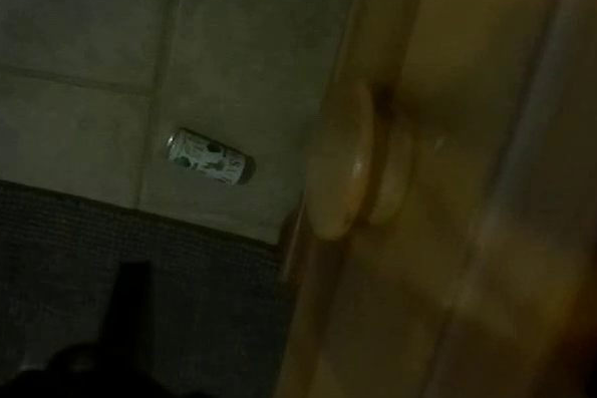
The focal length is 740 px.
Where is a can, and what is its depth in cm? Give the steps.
Location: (194, 149)
Edge pixels: (166, 140), (251, 174)
Size in the image = √((251 − 166)² + (174 − 140)²) = 92 px
True size ≈ 12.1 cm
Depth = focal length × true size / size in the image = 740 × 12.1 / 92 = 97.3 cm
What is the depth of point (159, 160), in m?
0.941
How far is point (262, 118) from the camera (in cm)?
93.2
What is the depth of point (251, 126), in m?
0.934
